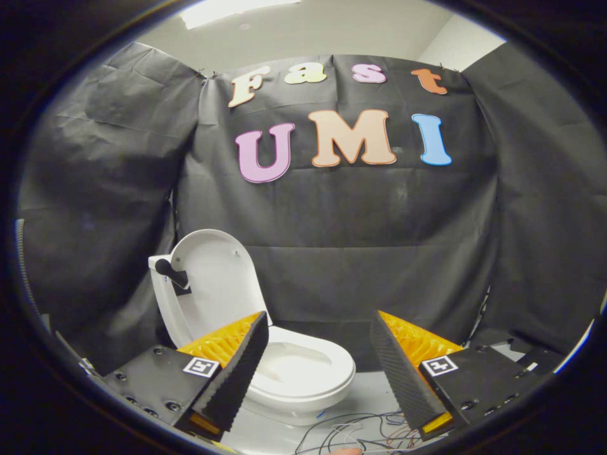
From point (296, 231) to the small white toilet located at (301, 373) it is 62.3 cm.
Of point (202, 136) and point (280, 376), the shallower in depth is point (280, 376).
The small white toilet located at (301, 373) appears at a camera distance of 47.6 cm.
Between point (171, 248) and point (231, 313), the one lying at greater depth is point (171, 248).
